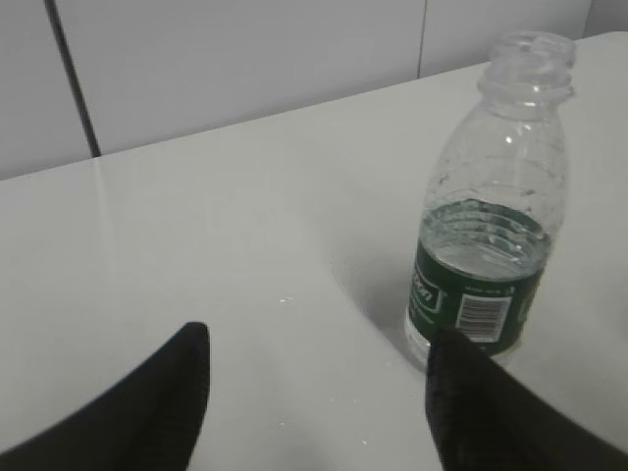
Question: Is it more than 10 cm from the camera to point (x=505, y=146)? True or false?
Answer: True

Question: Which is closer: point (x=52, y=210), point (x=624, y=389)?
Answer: Point (x=624, y=389)

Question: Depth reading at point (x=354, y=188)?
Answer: 42 cm

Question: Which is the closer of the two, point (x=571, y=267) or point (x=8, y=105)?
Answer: Point (x=571, y=267)

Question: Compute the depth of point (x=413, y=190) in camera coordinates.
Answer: 41 cm

